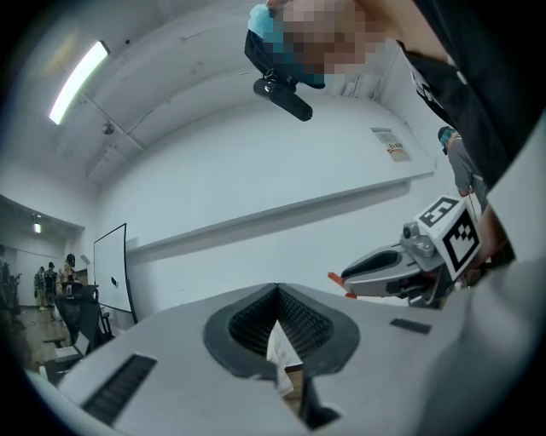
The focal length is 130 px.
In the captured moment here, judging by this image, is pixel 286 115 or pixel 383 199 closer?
pixel 383 199

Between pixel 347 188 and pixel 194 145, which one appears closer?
pixel 347 188

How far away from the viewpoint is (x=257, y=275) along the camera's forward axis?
0.98 m

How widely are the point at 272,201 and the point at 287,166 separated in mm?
350

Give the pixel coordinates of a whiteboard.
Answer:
[112,268]

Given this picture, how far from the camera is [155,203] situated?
1.07 meters

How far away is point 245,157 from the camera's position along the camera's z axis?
1.11 metres

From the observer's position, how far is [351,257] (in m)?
0.94

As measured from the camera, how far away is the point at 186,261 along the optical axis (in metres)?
1.05

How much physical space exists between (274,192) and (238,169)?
0.41 meters

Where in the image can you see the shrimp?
(339, 282)

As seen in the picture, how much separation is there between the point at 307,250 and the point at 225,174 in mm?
955

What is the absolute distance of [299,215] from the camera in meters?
1.06

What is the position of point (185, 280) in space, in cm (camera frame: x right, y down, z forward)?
(-84.4, 59.3, 100.9)

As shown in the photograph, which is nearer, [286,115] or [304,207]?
[304,207]

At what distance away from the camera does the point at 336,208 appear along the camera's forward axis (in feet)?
3.45

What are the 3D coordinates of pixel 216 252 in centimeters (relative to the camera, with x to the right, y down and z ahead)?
(-51.0, 30.0, 105.0)

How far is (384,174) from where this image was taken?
1.00 meters

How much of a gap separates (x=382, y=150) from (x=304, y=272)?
60.59 inches
